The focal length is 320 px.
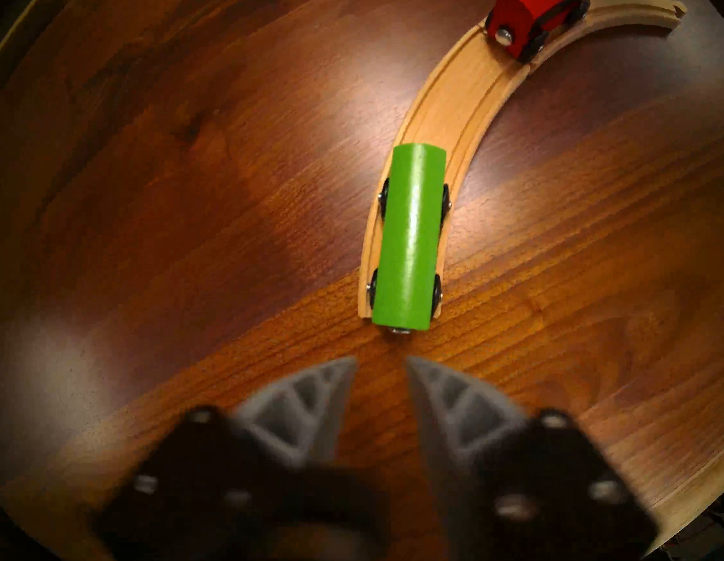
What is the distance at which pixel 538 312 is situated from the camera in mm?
151

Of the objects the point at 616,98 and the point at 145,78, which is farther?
the point at 145,78

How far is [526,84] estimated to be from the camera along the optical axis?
0.154 meters

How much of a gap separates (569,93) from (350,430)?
221mm

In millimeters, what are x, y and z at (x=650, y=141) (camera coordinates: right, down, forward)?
(163, -79, 142)

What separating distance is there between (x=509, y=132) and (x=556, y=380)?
0.133 m

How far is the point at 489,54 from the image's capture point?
14.6cm

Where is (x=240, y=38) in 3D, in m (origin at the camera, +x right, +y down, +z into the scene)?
(-0.080, -0.156, 0.180)

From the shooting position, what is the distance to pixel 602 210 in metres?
0.147

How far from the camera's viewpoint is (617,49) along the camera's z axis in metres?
0.145

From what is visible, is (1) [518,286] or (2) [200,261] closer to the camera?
(1) [518,286]

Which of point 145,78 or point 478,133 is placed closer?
point 478,133

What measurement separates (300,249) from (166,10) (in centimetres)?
22.6

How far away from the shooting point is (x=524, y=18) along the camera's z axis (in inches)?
4.58

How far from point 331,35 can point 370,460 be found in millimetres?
244

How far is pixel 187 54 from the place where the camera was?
18.6cm

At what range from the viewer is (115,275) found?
188mm

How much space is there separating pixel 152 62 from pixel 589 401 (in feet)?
1.147

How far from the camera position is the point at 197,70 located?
0.184 metres

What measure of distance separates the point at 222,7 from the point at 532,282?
26.9 cm

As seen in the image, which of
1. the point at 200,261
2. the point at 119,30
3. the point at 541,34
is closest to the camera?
the point at 541,34

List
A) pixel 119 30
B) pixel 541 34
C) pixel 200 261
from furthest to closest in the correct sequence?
pixel 119 30 → pixel 200 261 → pixel 541 34

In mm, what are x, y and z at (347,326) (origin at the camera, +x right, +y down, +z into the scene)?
(-7, 25, 165)
